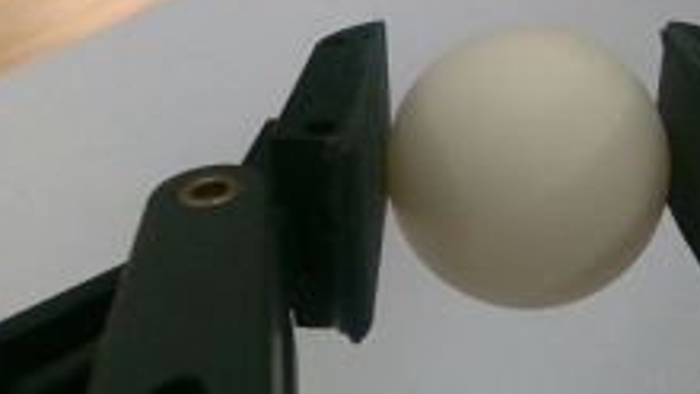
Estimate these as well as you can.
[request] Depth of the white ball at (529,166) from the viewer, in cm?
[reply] Roughly 9.5 cm.
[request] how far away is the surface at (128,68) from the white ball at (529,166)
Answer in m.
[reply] Roughly 0.273 m.
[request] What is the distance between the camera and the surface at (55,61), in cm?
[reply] Roughly 33.9 cm.
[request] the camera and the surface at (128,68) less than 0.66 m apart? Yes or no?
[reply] Yes.
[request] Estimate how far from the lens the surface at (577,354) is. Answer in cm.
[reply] Roughly 24.2 cm.
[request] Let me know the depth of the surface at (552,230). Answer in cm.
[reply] Roughly 9.5 cm.
